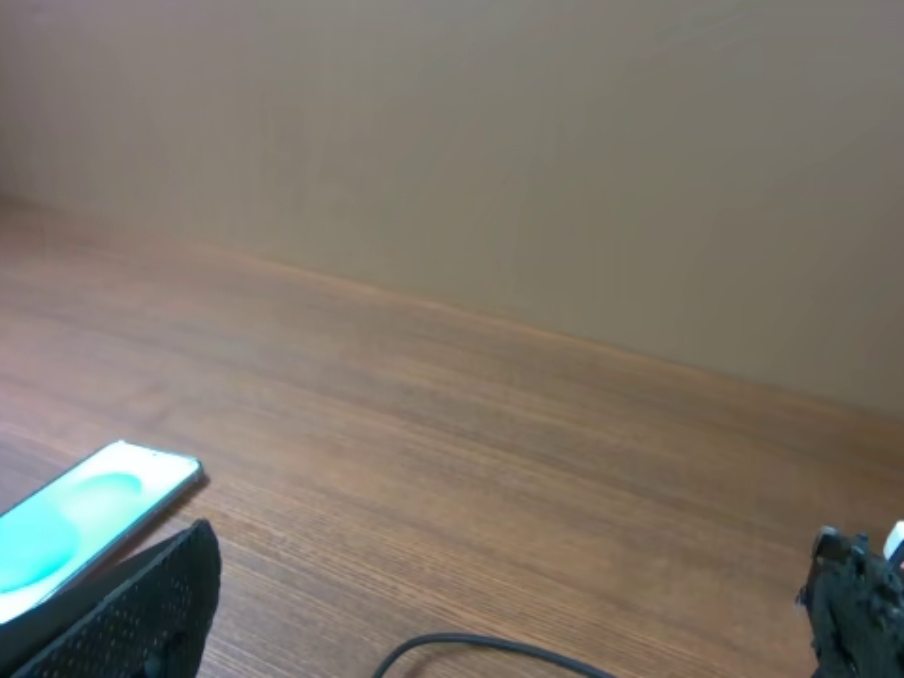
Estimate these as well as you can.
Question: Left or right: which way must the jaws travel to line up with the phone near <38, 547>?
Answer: Left

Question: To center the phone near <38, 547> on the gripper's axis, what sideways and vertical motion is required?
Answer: Left 24.4 cm, down 15.3 cm

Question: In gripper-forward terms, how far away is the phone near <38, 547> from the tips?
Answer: Approx. 16.2 cm

